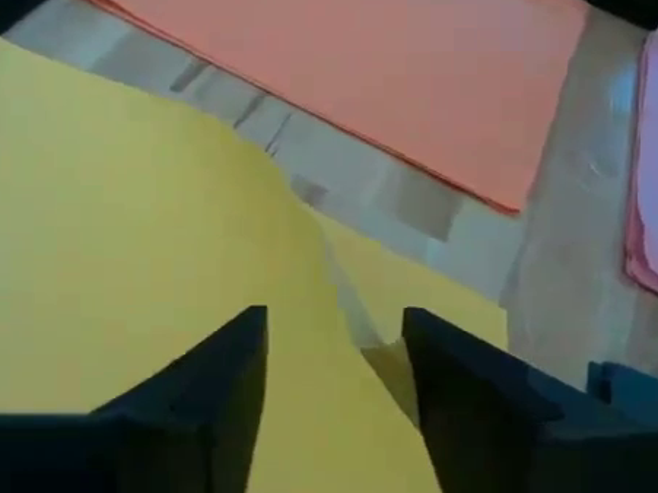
Q: Which is the more faraway one, the surface at (350, 38) or the surface at (425, 480)? Answer in JSON.
A: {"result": "surface at (350, 38)"}
Q: how about the surface at (628, 43), is it farther than 22 inches from the camera
Answer in JSON.
A: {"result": false}
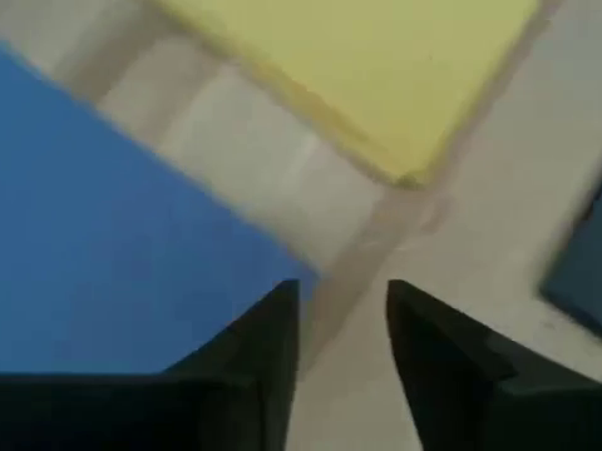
Q: Which is the more faraway one, the surface at (169, 152) or the surface at (573, 55)? Answer in JSON.
A: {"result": "surface at (573, 55)"}
Q: how about the surface at (433, 105), is it farther than 3 inches from the camera
Answer in JSON.
A: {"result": true}
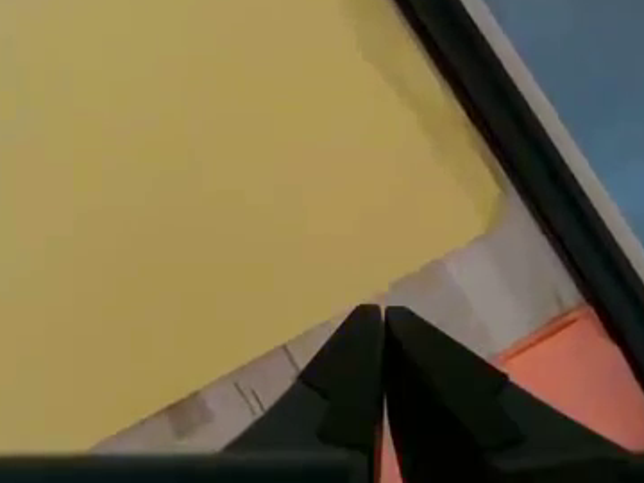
Q: how about the surface at (177, 367), is it farther than 8 inches from the camera
Answer in JSON.
A: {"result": true}
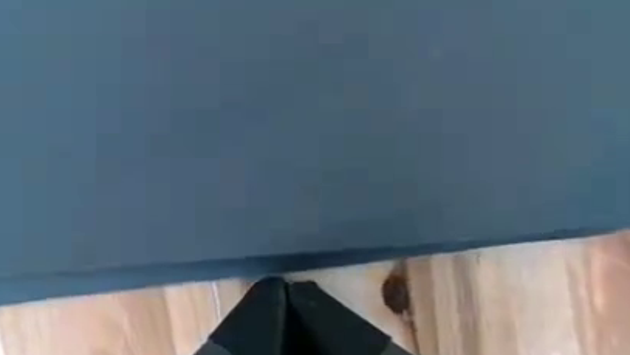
Q: how about the surface at (389, 217), is it farther than 2.2 inches from the camera
Answer in JSON.
A: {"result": true}
